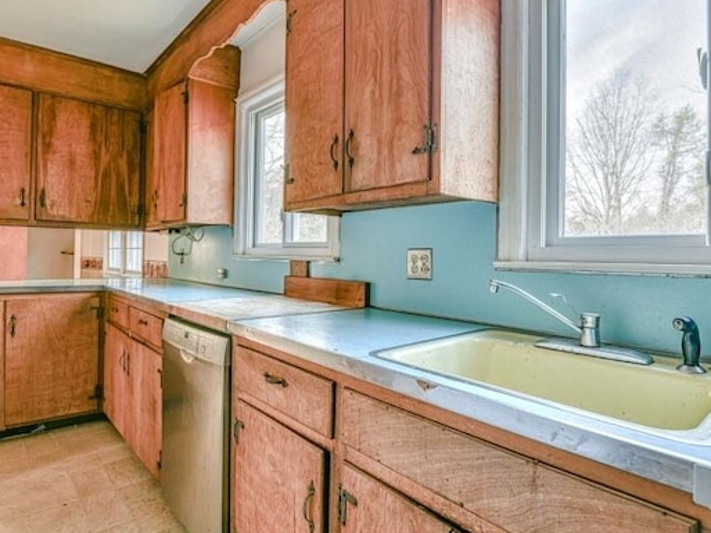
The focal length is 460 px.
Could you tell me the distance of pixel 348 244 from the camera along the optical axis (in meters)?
2.00

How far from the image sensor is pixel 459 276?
1554mm

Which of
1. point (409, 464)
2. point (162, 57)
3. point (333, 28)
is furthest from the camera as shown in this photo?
point (162, 57)

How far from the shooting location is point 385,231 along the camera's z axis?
183 centimetres

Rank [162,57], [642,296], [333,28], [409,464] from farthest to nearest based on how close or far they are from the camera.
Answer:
1. [162,57]
2. [333,28]
3. [642,296]
4. [409,464]

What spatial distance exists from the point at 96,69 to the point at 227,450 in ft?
9.65

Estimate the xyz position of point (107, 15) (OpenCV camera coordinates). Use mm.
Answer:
(-1395, -1408, 2482)

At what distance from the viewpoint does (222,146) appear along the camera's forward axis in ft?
9.21

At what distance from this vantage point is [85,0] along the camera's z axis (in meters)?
2.32

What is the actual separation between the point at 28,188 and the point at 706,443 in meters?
3.56

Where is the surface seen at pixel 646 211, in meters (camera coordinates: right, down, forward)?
(0.77, -0.15, 1.24)

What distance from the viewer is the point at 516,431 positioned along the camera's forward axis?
2.38ft

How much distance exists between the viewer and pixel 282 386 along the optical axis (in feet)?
4.07

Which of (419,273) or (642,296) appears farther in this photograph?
(419,273)

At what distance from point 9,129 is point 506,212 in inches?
122

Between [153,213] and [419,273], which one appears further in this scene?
[153,213]

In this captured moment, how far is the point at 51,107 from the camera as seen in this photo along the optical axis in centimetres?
296

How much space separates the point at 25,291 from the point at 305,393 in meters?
2.26

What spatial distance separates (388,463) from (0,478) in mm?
2235

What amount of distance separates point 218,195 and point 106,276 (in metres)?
2.49

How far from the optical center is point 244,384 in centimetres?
140

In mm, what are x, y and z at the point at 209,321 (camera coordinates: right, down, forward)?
(-518, 196, 1606)

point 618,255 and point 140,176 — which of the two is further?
point 140,176
